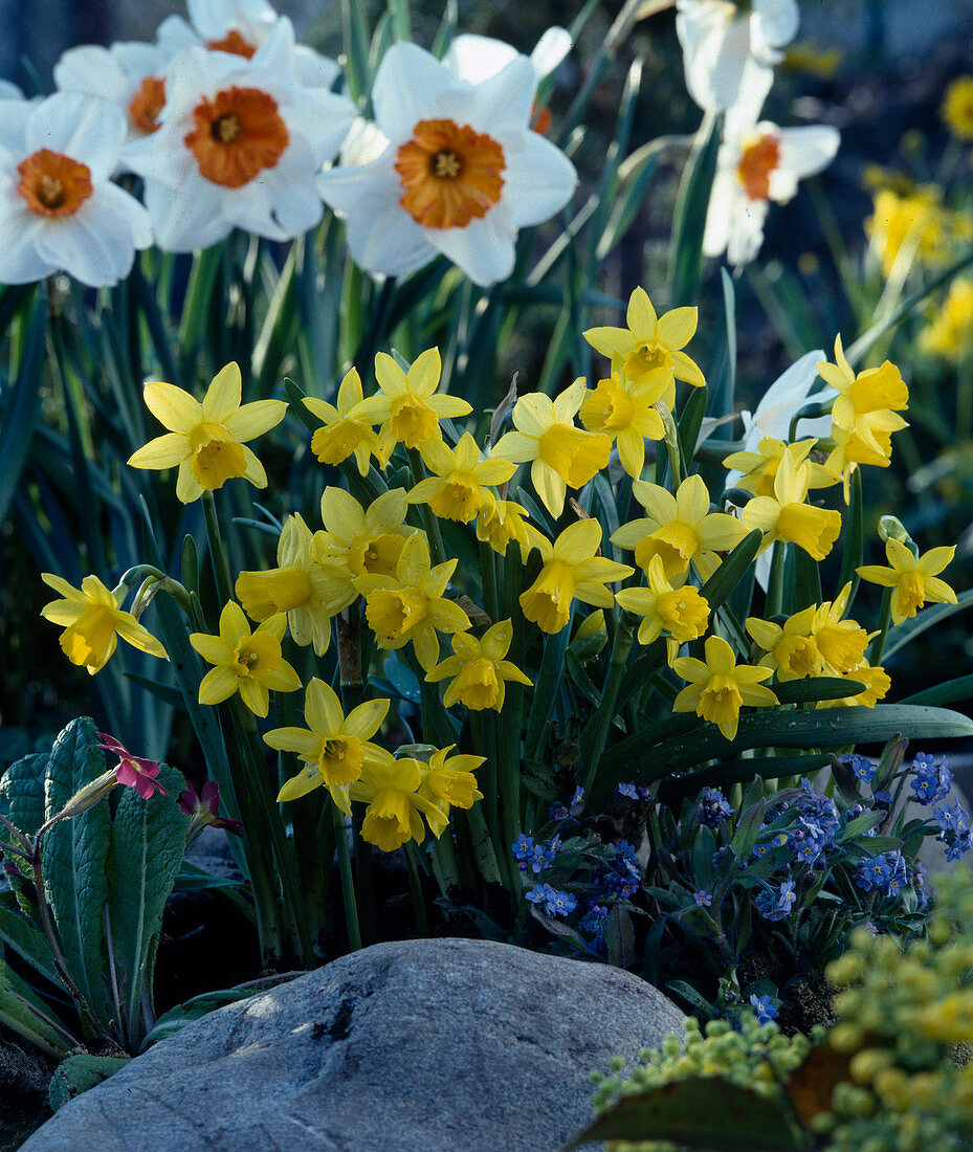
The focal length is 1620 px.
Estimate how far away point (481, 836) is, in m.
0.62
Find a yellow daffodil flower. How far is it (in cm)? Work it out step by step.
Location: (207, 435)
Endpoints: (129, 458), (286, 412)
Size in the image = √((286 − 129)² + (458 − 412)²) = 164 px
Physical size ≈ 5.8 cm
Distance = focal length × physical size ÷ size in the image = 1620 × 5.8 ÷ 164 = 57.3 cm
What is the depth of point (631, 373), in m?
0.58
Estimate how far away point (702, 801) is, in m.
0.63
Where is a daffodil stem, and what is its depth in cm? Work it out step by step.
Location: (510, 715)
Endpoints: (513, 550), (513, 899)
Size in the image = 899 − 550 = 349 px
Physical size ≈ 13.0 cm
Distance = focal length × physical size ÷ size in the image = 1620 × 13.0 ÷ 349 = 60.3 cm
